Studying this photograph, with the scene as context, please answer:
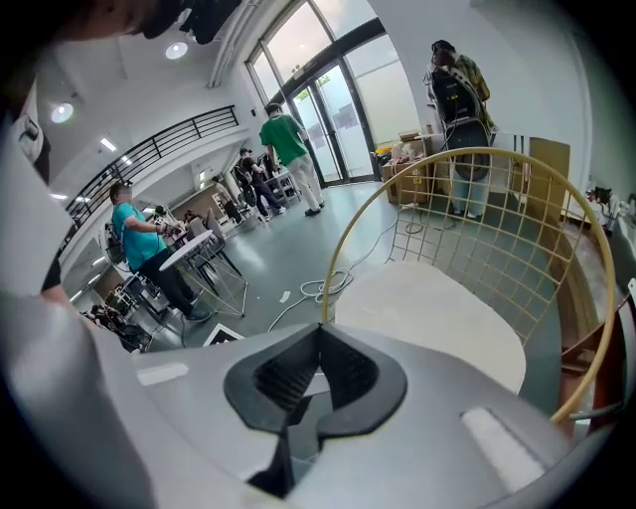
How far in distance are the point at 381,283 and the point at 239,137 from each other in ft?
17.52

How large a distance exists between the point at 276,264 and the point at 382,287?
1.30 metres

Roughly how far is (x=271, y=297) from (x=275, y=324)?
260mm

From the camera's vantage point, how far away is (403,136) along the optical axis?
4.697ft

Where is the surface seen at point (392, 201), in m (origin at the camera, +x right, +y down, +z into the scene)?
(0.876, -0.622, 1.690)

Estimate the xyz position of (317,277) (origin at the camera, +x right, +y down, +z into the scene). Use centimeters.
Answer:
(-2.2, 19.7, 113.6)

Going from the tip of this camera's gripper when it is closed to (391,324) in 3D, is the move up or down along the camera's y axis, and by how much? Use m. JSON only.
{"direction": "down", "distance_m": 0.085}

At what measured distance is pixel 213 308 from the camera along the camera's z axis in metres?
1.25

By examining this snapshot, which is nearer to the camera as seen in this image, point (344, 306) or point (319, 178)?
point (344, 306)

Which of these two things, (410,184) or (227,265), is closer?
(410,184)

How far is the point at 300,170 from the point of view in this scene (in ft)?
6.57

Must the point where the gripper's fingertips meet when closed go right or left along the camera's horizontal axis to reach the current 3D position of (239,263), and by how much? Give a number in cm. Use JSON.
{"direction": "left", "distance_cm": 104.4}

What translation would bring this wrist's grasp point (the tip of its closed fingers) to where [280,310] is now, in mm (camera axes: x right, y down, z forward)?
(-269, 354, 880)

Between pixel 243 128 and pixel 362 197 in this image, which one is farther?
pixel 243 128

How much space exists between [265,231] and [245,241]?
41.2 centimetres

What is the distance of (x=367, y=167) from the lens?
257.4 centimetres

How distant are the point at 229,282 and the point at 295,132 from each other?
85.60 inches

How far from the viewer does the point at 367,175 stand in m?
2.66

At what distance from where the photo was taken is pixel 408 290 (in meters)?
0.30

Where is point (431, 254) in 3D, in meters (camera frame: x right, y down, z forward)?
(0.811, 0.014, 0.951)

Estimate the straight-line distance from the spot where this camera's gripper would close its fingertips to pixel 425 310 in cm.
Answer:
26.3

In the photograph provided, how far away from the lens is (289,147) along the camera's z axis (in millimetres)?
1826

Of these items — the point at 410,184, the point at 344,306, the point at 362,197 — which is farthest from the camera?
the point at 362,197

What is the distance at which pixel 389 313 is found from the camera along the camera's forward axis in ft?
0.90

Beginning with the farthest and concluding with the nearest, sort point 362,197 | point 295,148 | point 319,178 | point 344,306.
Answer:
1. point 319,178
2. point 362,197
3. point 295,148
4. point 344,306

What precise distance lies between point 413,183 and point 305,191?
1442 millimetres

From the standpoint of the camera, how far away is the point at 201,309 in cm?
128.3
